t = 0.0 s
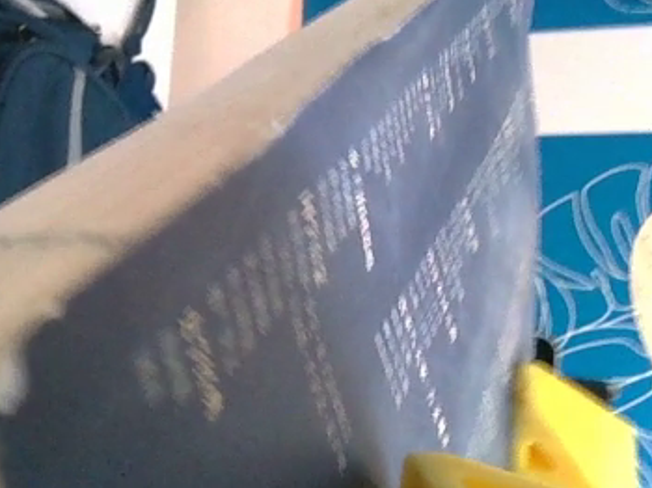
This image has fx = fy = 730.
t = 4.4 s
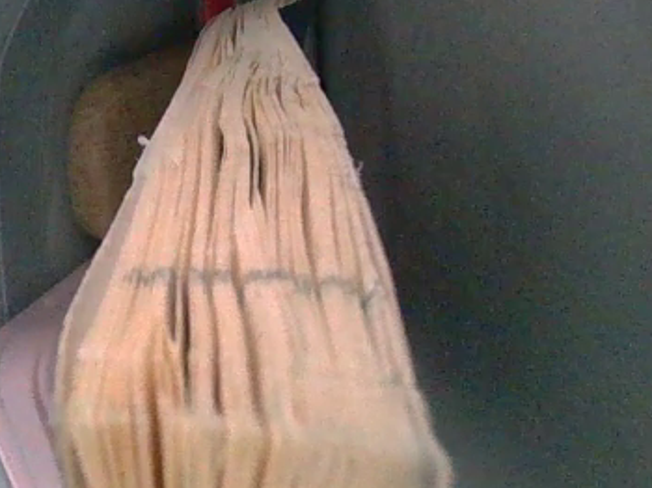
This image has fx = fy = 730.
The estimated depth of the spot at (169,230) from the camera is 0.07 m.
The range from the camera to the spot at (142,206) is 0.07 m.
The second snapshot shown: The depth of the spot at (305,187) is 0.07 m.
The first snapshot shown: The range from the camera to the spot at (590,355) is 0.71 m.
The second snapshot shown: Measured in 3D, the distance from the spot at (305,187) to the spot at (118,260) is 0.02 m.
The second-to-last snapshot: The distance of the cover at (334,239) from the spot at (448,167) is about 0.04 m.
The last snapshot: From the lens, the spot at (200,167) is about 0.07 m away.
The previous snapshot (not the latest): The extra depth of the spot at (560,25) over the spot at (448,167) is 0.65 m.
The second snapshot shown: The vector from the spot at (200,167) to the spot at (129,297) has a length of 0.02 m.
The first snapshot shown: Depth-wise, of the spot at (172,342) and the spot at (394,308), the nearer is the spot at (172,342).
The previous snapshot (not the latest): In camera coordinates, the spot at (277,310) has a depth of 0.07 m.
